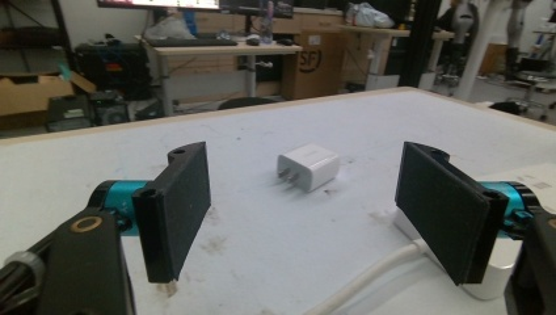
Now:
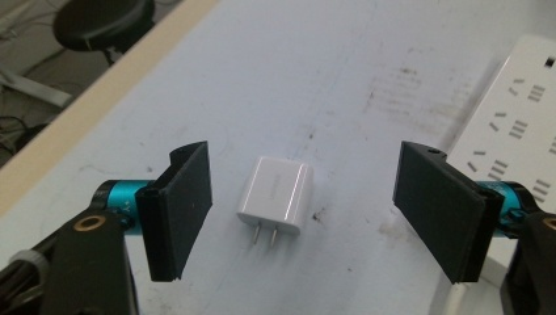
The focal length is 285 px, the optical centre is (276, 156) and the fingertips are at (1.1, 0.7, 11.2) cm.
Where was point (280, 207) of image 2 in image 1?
[308, 162]
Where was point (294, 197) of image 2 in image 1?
[319, 163]
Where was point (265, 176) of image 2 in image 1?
[307, 148]
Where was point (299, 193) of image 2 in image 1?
[323, 164]
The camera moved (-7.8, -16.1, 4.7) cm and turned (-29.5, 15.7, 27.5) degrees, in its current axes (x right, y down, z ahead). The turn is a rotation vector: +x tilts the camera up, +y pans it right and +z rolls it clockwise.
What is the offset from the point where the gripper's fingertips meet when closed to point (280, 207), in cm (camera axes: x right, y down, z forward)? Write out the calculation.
Same point in image 1: (308, 162)
Lens distortion: small
Corrected for the turn = (308, 162) rotated by (29.5, -15.7, -27.5) degrees = (189, 9)
Disparity in y = 9 − 207 = -198 px
Pixels from centre = 9 − 156 = -147 px
Depth = (focal length × move down − pixels from centre × move ahead) ÷ disparity = (285 × (-16.1) − (-147) × 4.7) ÷ (-198) = (-4588.5 − (-690.9)) ÷ (-198) = -3897.6 ÷ (-198) = 19.7 cm
Right of the camera = (x − centre x) × depth ÷ focal length = (280 − 276) × 19.7 ÷ 285 = 0.3 cm
Down from the camera = (y − centre y) × depth ÷ focal length = (207 − 156) × 19.7 ÷ 285 = 3.5 cm
Offset = (right, down, depth) − fingertips = (0.3, 3.5, 19.7) − (1.1, 0.7, 11.2) = (-0.8, 2.8, 8.5) cm
Between the fingers? no
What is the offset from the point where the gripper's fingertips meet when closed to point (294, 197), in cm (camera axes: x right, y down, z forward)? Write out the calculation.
Same point in image 1: (319, 163)
Lens distortion: small
Corrected for the turn = (319, 163) rotated by (29.5, -15.7, -27.5) degrees = (201, 5)
Disparity in y = 5 − 197 = -192 px
Pixels from centre = 5 − 156 = -151 px
Depth = (focal length × move down − pixels from centre × move ahead) ÷ disparity = (285 × (-16.1) − (-151) × 4.7) ÷ (-192) = (-4588.5 − (-709.7)) ÷ (-192) = -3878.8 ÷ (-192) = 20.2 cm
Right of the camera = (x − centre x) × depth ÷ focal length = (294 − 276) × 20.2 ÷ 285 = 1.3 cm
Down from the camera = (y − centre y) × depth ÷ focal length = (197 − 156) × 20.2 ÷ 285 = 2.9 cm
Offset = (right, down, depth) − fingertips = (1.3, 2.9, 20.2) − (1.1, 0.7, 11.2) = (0.2, 2.2, 9.0) cm
Between the fingers? no
